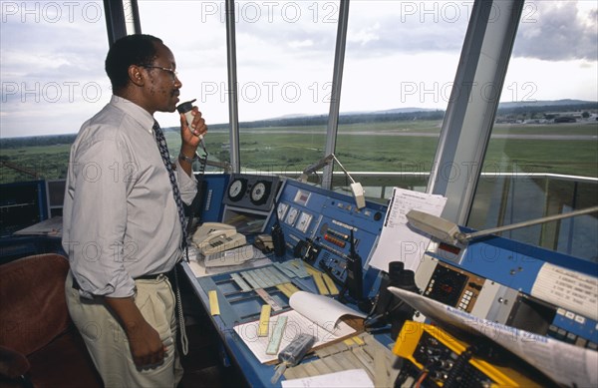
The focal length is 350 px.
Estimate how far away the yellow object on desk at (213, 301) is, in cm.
155.4
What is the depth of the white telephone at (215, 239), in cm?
217.0
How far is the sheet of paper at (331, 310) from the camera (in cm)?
136.5
